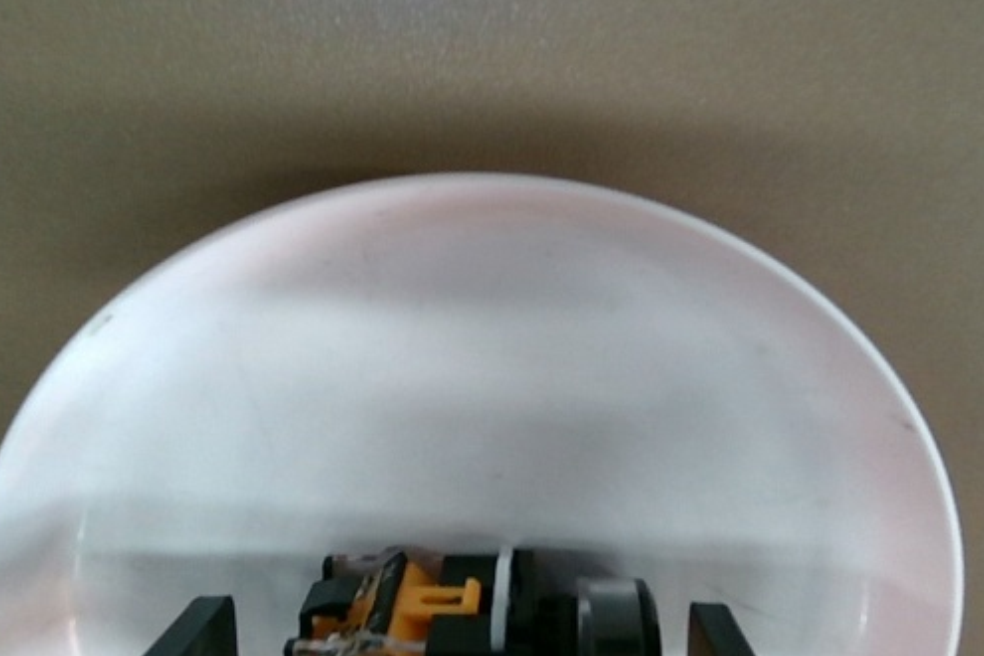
### How far apart sideways are the gripper tips and the plate seen at [446, 362], and in what direction?
Left: 0.3 cm

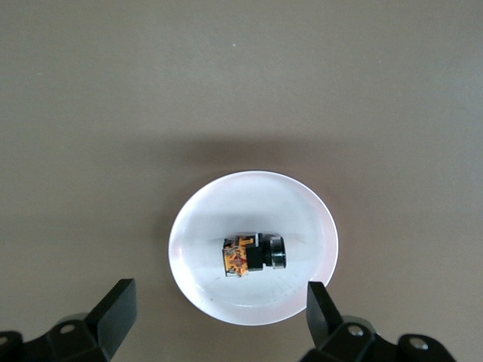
### How far apart sideways are the gripper tips and the plate seen at [249, 201], and in what direction?
Right: 1.9 cm

